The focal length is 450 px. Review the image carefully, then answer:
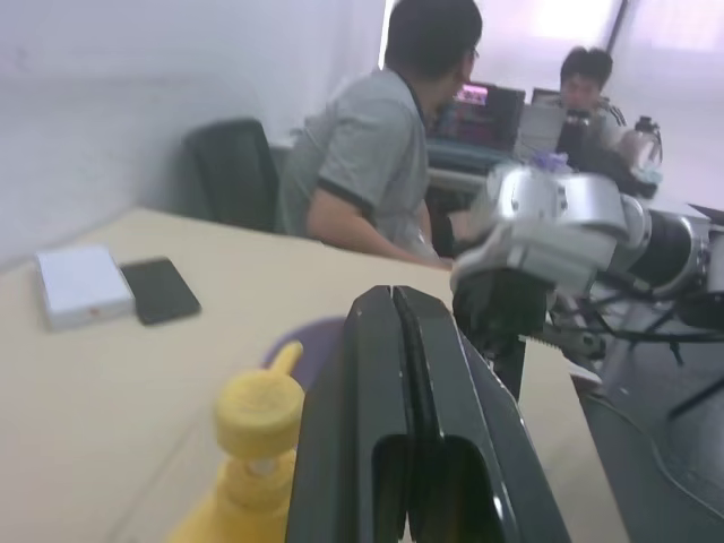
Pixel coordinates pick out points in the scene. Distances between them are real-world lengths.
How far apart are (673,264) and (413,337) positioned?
0.325m

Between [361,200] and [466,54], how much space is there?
1.250ft

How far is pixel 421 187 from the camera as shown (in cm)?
95.0

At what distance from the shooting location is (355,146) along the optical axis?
0.846 meters

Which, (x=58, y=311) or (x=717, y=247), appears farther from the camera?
(x=58, y=311)

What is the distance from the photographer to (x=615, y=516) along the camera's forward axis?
0.357 m

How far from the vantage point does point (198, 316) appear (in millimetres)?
559

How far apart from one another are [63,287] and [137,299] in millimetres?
84

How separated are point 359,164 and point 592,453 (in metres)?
0.615

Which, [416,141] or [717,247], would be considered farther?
[416,141]

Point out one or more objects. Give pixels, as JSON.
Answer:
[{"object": "desk", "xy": [476, 153]}, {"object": "dark office chair", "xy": [233, 170]}]

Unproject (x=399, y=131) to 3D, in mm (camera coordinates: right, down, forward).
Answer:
(72, -270, 850)

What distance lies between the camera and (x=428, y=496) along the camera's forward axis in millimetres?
63

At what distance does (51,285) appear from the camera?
21.32 inches

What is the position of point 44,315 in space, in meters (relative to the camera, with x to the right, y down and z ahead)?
(-0.384, 0.051, 0.533)

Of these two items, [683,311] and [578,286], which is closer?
[578,286]

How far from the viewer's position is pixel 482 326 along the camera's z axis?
0.794 ft

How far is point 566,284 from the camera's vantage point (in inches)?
8.42
